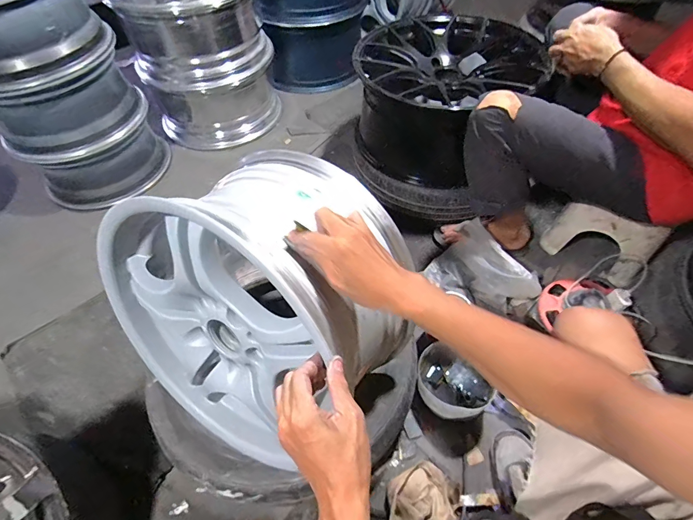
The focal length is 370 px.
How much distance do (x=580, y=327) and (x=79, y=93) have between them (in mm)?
1320

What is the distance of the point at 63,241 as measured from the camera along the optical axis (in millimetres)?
1140

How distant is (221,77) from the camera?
50.46 inches

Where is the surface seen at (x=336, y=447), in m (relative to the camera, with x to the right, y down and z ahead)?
(-0.009, 0.171, 0.336)

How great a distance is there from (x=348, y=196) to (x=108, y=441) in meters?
0.712

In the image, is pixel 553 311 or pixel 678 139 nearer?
pixel 678 139

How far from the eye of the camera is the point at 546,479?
47.9 cm

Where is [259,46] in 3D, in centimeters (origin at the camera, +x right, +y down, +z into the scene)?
(-30.4, -74.3, 130.1)

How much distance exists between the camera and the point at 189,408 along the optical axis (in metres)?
0.687

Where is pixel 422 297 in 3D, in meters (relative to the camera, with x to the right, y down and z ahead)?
(0.083, 0.041, 0.407)

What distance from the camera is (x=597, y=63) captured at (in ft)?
2.290

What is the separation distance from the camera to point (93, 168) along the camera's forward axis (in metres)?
1.207

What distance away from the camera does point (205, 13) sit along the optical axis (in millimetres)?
1135

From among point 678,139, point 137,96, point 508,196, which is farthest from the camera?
point 137,96

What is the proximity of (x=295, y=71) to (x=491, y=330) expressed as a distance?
55.37 inches

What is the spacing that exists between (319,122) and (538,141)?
91.2 centimetres

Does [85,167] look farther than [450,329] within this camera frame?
Yes

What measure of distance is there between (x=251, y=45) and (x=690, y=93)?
1.203m

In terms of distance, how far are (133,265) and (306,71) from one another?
1.187 metres

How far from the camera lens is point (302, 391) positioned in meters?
0.364

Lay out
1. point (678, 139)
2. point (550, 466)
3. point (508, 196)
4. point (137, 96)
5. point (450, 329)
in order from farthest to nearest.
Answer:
1. point (137, 96)
2. point (508, 196)
3. point (678, 139)
4. point (550, 466)
5. point (450, 329)

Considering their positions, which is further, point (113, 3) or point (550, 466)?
point (113, 3)

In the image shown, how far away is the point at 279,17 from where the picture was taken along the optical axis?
1.328 m
